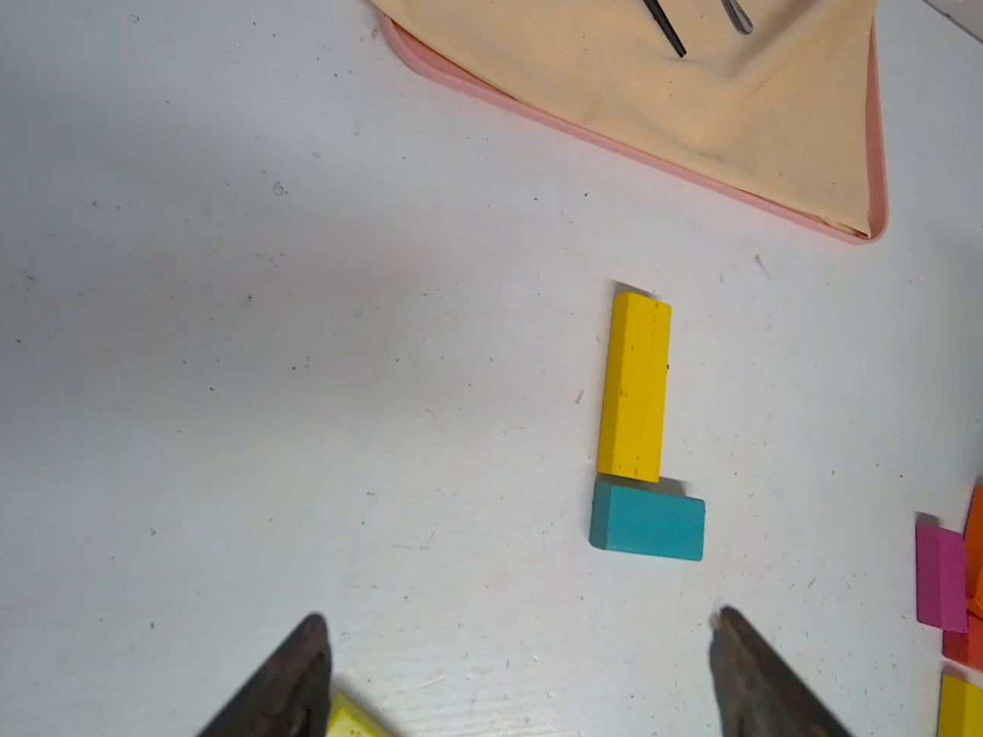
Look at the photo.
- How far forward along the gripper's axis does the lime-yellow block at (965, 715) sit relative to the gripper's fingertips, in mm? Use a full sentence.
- The along-axis distance from the fingertips to the lime-yellow block at (965, 715) works out to 127 millimetres.
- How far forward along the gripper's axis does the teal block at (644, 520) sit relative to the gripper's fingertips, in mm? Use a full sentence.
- The along-axis distance from the fingertips to the teal block at (644, 520) works out to 126 millimetres.
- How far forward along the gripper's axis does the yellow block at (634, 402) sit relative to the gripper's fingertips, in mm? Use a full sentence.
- The along-axis distance from the fingertips to the yellow block at (634, 402) works out to 160 millimetres.
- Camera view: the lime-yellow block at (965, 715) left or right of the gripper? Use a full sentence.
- To line up with the lime-yellow block at (965, 715), the gripper must shift right.
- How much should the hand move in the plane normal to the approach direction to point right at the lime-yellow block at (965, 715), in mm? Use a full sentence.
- To line the gripper up with the lime-yellow block at (965, 715) in its own frame, it should move 285 millimetres to the right and 257 millimetres down.
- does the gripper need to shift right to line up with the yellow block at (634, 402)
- yes
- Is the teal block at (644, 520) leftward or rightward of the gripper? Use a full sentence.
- For alignment with the teal block at (644, 520), the direction of travel is right.
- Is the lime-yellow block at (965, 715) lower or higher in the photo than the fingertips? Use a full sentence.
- The lime-yellow block at (965, 715) is lower in the photo.
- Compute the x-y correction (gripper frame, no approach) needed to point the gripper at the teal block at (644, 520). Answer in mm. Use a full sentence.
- Aligning the claw with the teal block at (644, 520) in the gripper's frame takes 63 millimetres to the right and 100 millimetres down.
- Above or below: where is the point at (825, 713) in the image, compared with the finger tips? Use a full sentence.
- The point at (825, 713) appears below the finger tips in the image.
